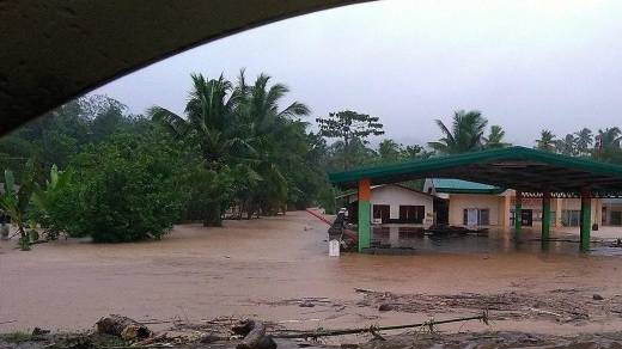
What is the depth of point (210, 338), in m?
7.760
